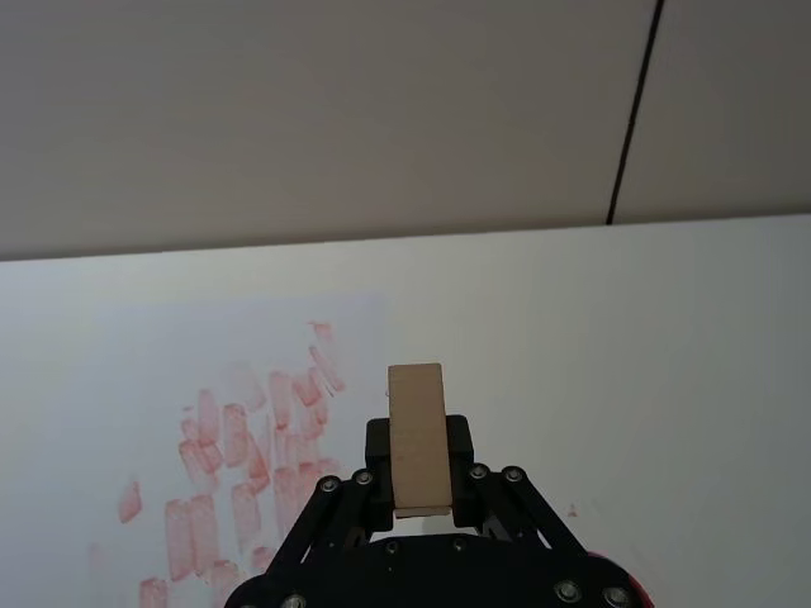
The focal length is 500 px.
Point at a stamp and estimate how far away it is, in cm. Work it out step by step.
Location: (418, 437)
Edge pixels: (414, 364), (423, 515)
Apparent size = sqrt((423 - 414)^2 + (515 - 364)^2) = 151 px
True size: about 4.8 cm
Depth = focal length * true size / apparent size = 500 * 4.8 / 151 = 15.9 cm
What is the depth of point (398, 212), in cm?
38.0
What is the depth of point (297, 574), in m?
0.107
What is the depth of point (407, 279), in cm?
35.9
